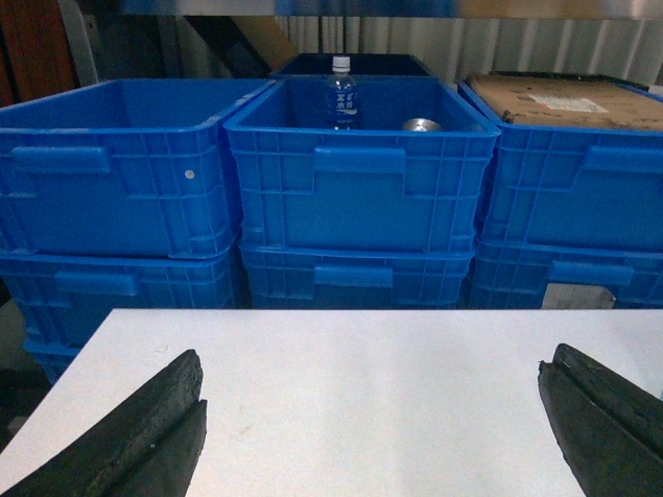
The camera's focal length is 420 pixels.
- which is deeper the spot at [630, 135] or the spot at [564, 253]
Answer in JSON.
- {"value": "spot at [564, 253]"}
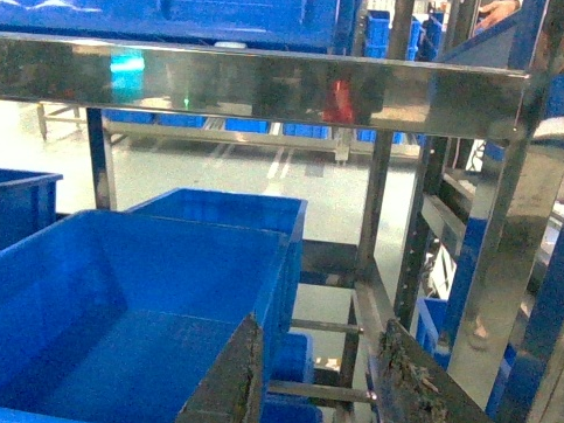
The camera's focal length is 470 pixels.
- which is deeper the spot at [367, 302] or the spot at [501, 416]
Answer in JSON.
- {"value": "spot at [367, 302]"}
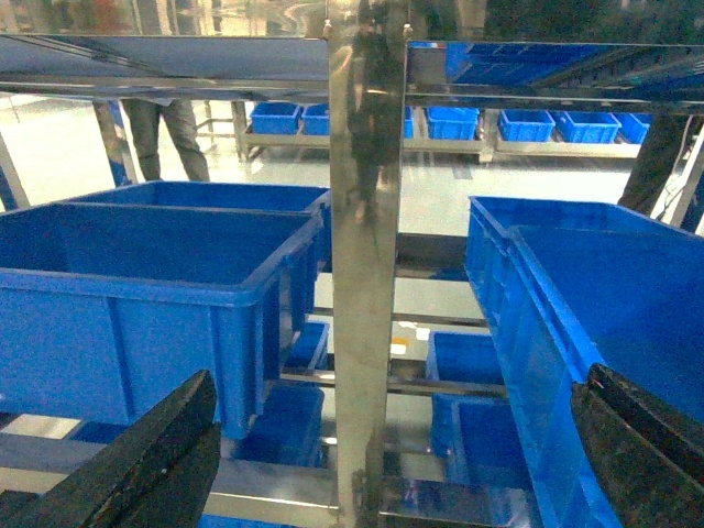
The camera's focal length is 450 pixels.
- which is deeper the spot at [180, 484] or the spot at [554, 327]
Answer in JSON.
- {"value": "spot at [554, 327]"}
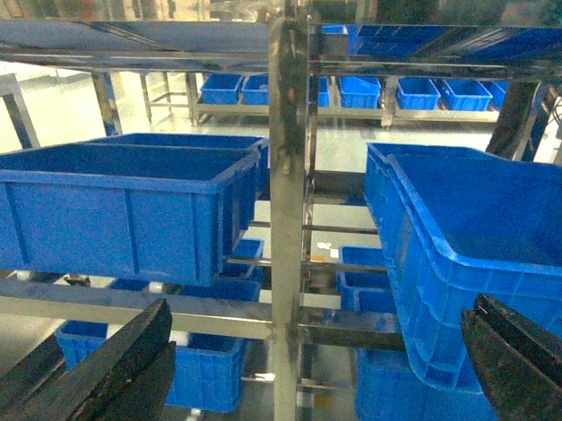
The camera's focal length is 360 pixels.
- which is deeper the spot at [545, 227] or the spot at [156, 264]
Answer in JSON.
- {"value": "spot at [545, 227]"}
